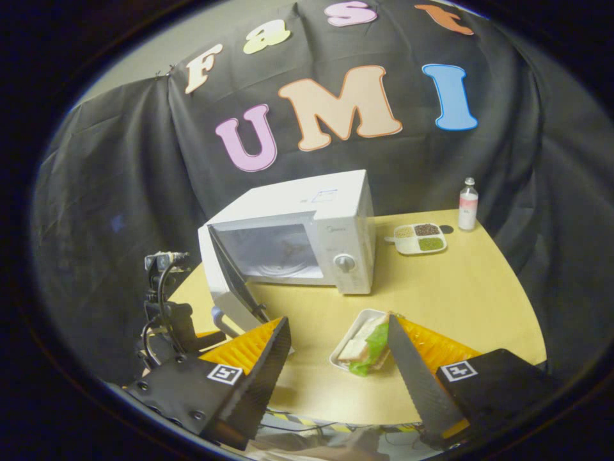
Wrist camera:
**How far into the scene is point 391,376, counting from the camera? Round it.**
25 cm

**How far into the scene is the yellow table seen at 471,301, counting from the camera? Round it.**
31 cm

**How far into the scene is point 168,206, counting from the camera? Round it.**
87 cm

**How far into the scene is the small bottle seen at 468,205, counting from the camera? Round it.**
46 cm

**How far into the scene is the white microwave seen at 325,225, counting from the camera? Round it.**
37 cm

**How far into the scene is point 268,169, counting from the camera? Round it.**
76 cm

